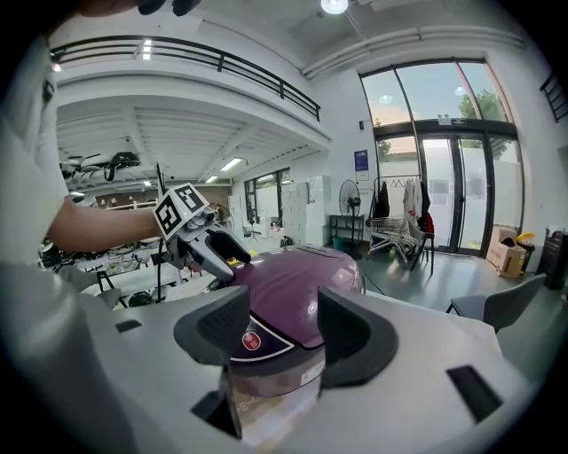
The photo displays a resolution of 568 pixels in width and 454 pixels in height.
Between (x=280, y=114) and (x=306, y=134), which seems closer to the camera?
(x=280, y=114)

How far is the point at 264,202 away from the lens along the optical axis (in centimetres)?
561.8

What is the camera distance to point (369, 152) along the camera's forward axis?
95.92 inches

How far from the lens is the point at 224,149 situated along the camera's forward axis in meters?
2.917

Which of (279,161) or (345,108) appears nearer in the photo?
(345,108)

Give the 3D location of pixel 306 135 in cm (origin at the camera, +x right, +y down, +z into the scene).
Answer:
(44.3, -177.7, 241.9)

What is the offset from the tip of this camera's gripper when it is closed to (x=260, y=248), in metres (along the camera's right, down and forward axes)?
(-0.737, 0.740, 3.943)

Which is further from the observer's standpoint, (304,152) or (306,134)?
(304,152)

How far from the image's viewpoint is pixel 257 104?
1.595 meters

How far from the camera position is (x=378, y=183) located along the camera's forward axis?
2.490 meters

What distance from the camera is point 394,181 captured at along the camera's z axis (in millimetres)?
2244

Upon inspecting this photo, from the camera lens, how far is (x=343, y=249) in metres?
2.658

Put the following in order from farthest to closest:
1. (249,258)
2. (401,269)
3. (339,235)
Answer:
(339,235), (401,269), (249,258)

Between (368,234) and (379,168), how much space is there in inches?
59.25

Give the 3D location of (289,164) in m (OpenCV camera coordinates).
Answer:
(0.163, -1.885, 4.117)

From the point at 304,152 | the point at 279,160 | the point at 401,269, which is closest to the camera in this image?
the point at 401,269

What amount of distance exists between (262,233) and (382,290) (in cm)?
435.3

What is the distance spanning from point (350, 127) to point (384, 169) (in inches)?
50.59

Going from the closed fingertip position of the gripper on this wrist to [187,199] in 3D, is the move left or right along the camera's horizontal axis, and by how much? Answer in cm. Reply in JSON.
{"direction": "left", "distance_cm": 16.9}

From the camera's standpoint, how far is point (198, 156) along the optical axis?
3285 mm

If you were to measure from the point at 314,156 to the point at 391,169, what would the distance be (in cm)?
195.8

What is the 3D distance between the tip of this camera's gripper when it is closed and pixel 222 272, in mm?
135

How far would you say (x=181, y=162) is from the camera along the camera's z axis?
3.431m

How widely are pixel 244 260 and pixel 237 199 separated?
5640mm

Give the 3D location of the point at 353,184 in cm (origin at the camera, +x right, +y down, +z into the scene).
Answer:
(156.3, -86.6, 279.5)

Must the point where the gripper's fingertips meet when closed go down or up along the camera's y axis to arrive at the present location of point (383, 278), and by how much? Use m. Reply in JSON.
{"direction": "down", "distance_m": 0.753}

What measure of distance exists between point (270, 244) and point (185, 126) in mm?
3791
